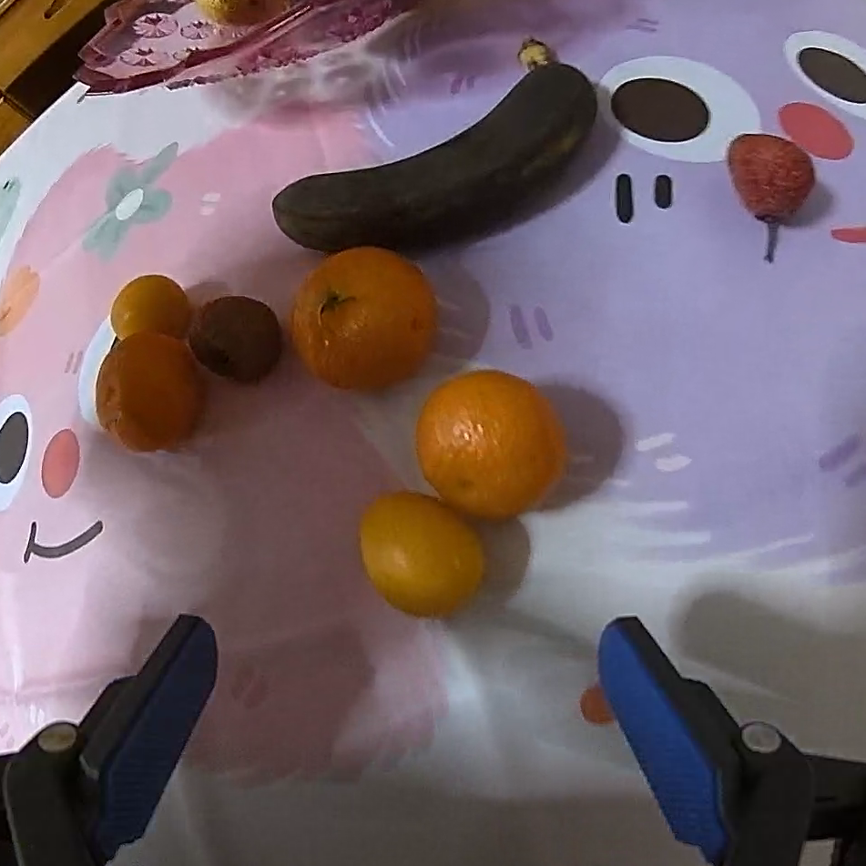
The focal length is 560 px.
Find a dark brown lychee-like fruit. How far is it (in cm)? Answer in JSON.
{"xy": [235, 338], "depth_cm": 18.0}
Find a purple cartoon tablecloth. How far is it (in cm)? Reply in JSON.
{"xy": [861, 436], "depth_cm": 12.7}
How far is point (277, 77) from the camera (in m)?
0.243
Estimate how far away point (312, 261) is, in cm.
20.4
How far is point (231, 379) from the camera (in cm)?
20.5
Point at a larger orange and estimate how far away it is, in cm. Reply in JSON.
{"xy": [490, 443], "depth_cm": 13.2}
